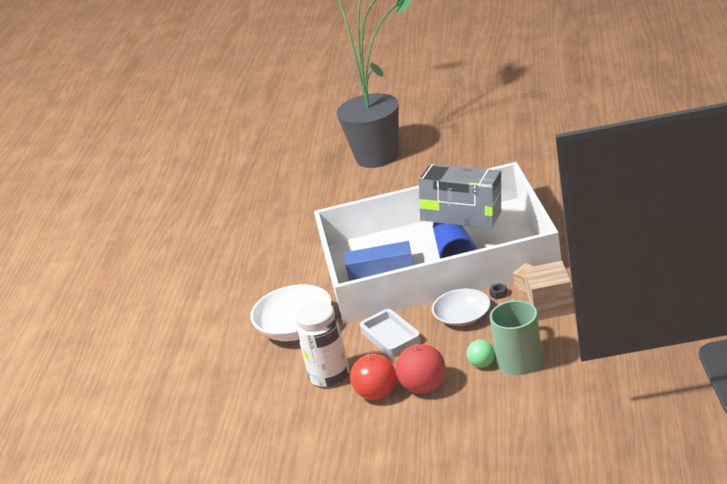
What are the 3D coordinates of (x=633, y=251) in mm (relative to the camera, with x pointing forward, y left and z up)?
(1668, -359, -13)

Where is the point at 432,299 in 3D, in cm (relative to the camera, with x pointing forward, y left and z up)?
(209.7, -11.6, -9.7)

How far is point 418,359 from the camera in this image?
186.6 cm

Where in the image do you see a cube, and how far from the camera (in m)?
(549, 290), 1.974 m

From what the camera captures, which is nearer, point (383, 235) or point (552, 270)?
point (552, 270)

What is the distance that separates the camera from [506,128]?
100.92 inches

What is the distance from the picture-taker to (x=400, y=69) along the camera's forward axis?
289.8 centimetres

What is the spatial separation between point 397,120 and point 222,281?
1.653 feet

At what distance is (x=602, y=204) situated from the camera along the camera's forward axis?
1.626m

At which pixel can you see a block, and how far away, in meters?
(378, 259), 2.172 meters

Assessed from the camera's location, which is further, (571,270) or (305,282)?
(305,282)

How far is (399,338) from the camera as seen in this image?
6.644 feet

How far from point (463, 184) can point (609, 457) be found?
1.957 ft

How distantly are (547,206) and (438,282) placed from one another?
0.323m

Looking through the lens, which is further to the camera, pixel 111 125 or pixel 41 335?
pixel 111 125

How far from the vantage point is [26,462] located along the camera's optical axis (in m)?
1.936

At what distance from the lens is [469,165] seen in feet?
8.088

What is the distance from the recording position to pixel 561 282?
1.972m

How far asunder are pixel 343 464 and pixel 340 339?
21.3cm
